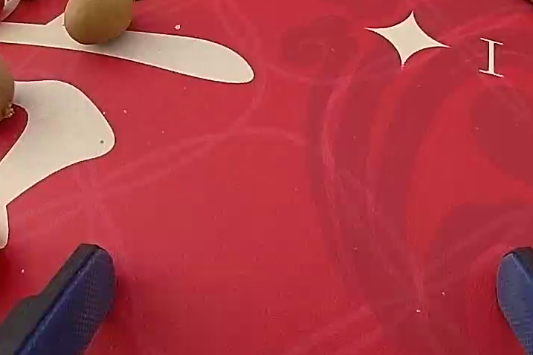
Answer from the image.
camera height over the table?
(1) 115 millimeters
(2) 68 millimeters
(1)
